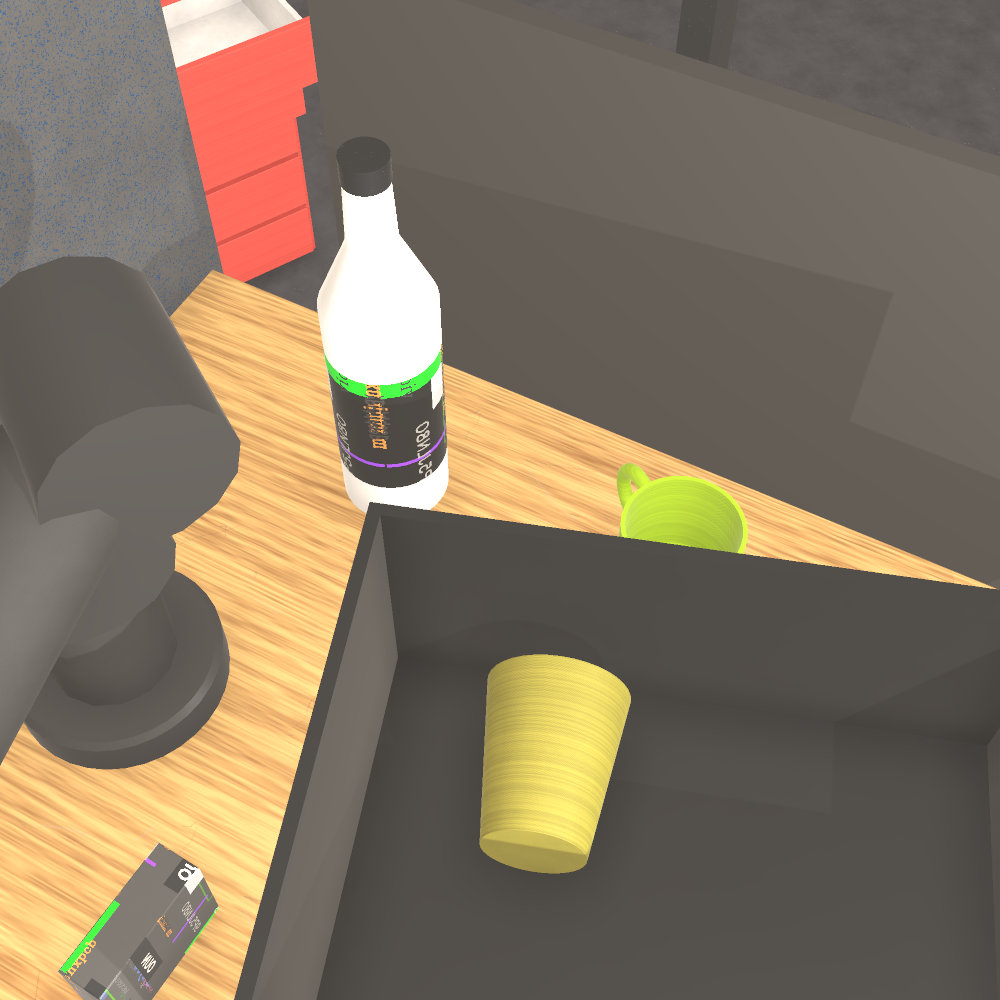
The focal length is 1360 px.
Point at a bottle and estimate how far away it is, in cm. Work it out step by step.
Location: (383, 345)
Opposite edges: (320, 327), (440, 320)
Apparent span = sqrt((440 - 320)^2 + (327 - 320)^2) = 120 px
Real span ≈ 7.3 cm
Depth = focal length * real span / apparent span = 1360 * 7.3 / 120 = 82.7 cm
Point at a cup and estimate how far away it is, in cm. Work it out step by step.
Location: (548, 759)
Opposite edges: (549, 872), (560, 656)
Apparent span = sqrt((560 - 549)^2 + (872 - 656)^2) = 216 px
Real span ≈ 12.5 cm
Depth = focal length * real span / apparent span = 1360 * 12.5 / 216 = 78.7 cm
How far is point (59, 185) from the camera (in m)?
0.899
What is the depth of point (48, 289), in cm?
68.0
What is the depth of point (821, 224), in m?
1.037
